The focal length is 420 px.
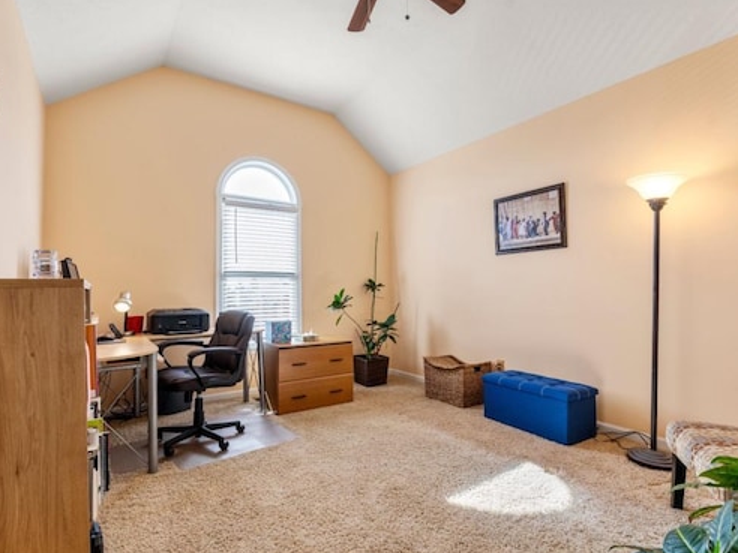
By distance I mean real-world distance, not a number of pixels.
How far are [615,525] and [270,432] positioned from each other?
2295 millimetres

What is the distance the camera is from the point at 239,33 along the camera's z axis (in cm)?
345

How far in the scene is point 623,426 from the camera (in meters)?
3.06

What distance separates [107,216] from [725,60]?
4729 mm

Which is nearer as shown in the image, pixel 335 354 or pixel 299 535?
pixel 299 535

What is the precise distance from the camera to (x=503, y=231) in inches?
153

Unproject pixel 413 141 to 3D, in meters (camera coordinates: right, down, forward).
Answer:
(0.51, -1.54, 4.71)

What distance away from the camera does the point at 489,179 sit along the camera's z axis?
13.3 ft

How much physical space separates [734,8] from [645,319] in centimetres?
194

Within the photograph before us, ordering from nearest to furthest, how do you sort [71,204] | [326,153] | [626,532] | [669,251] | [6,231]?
[626,532]
[6,231]
[669,251]
[71,204]
[326,153]

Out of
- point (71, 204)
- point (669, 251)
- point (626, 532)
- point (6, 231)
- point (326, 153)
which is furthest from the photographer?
point (326, 153)

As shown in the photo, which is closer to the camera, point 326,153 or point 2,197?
point 2,197

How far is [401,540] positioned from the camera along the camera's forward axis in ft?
6.13

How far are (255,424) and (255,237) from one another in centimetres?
195

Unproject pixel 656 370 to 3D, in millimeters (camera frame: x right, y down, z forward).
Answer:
(1833, 600, 2649)

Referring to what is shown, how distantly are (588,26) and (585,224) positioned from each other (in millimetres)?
1396

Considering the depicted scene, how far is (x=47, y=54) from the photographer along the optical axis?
2817 millimetres

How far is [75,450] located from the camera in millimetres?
1373

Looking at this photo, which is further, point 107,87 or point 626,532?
point 107,87

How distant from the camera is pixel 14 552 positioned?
1.30 metres

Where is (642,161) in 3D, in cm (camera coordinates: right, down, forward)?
(194, -82, 291)

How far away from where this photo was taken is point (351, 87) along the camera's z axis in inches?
172

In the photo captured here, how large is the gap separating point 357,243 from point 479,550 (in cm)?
374
